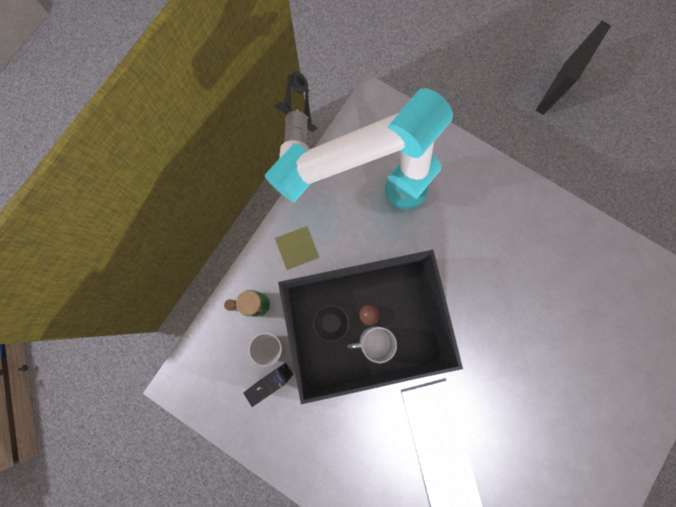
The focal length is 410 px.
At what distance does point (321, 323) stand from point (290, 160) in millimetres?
471

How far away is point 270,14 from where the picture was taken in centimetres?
118.3

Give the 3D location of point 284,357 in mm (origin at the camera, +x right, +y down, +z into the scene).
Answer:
(-153, 296, 1162)

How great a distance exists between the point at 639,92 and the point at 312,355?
2.01 m

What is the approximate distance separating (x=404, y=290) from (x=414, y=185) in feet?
1.03

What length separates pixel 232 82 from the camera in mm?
1207

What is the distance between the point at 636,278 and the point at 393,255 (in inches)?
27.84

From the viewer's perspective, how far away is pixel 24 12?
1.93 m

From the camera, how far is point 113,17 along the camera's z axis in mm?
2035

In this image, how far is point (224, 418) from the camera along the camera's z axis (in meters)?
1.14

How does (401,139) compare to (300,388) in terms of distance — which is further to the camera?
(300,388)

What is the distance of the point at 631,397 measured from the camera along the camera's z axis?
1143mm

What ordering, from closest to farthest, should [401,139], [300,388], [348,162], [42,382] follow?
[401,139] < [348,162] < [300,388] < [42,382]

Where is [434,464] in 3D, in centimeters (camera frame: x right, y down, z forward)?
(25.8, 56.7, 110.1)

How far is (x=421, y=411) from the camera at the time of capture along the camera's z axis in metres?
1.12

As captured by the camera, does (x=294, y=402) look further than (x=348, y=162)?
Yes

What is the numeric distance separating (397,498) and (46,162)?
115.1cm

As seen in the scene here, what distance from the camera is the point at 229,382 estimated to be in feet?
3.78

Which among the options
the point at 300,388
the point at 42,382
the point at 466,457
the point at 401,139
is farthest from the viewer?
the point at 42,382

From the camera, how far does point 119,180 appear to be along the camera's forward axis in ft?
3.32

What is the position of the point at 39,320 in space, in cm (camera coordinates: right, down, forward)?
(-76.2, 17.1, 104.5)

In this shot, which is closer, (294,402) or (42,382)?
(294,402)

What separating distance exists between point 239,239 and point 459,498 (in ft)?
4.27
